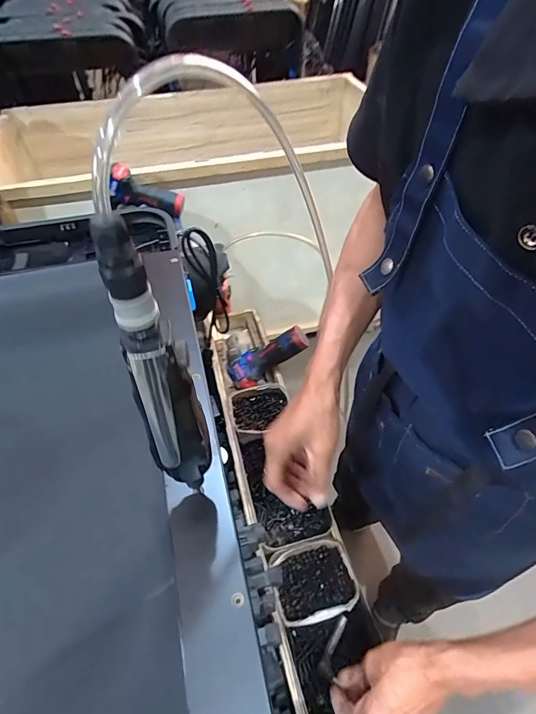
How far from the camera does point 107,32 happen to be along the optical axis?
129.8cm

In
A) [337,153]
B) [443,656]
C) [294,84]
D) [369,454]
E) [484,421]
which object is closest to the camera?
[484,421]

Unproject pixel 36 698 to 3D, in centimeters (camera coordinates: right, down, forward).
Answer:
(-18.6, 27.5, 32.7)

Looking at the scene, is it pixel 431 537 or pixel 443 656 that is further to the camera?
pixel 431 537

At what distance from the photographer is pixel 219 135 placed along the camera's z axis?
163.9cm

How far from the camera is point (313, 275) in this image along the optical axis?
1510 mm

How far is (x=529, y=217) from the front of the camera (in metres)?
0.22

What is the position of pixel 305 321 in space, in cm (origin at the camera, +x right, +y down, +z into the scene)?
(15.0, -14.3, 161.9)

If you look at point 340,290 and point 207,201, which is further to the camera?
point 207,201

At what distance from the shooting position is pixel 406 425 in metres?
0.48

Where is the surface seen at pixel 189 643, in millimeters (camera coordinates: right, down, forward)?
(-66, 244, 346)

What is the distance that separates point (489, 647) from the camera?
385 mm

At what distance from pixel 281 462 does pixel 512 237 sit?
30.5 cm

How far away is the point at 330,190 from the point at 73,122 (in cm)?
92.2

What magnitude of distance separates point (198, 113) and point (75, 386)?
1.45 metres

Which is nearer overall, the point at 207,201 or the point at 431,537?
the point at 431,537

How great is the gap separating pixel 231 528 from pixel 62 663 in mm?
174

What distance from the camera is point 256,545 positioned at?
1.952 ft

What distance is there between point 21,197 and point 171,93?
74.1 cm

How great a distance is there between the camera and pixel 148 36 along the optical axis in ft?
5.16

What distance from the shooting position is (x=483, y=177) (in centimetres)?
24.4

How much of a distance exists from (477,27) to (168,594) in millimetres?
476

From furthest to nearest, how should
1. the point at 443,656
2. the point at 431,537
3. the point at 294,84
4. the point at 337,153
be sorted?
the point at 294,84
the point at 337,153
the point at 431,537
the point at 443,656
